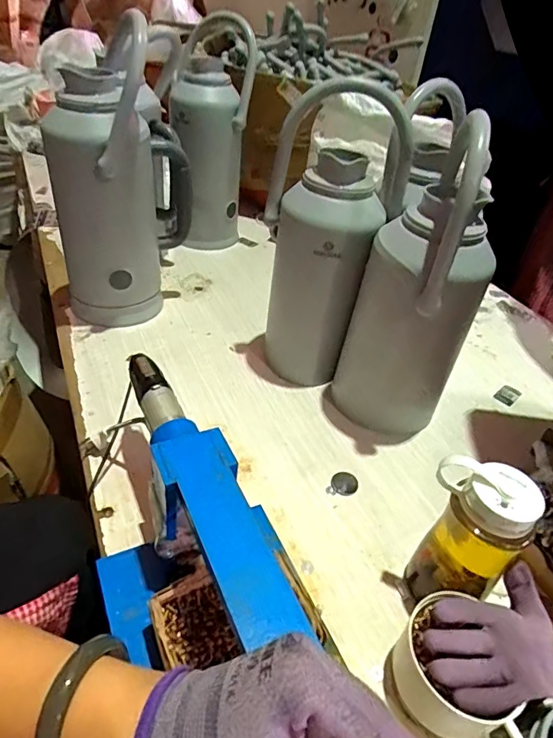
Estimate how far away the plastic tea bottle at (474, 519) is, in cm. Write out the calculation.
Opposite edges: (465, 455), (419, 600)
Real size ≈ 16.0 cm
Apparent size = √((465 − 419)² + (600 − 455)²) = 152 px
Focal length ≈ 480 px
Distance from the camera = focal length × real size ÷ apparent size = 480 × 16.0 ÷ 152 = 50.5 cm
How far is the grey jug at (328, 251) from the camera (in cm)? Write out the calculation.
Opposite edges: (363, 78), (295, 386)
Real size ≈ 48.9 cm
Apparent size = √((363 − 295)² + (386 − 78)²) = 315 px
Distance from the camera = focal length × real size ÷ apparent size = 480 × 48.9 ÷ 315 = 74.5 cm
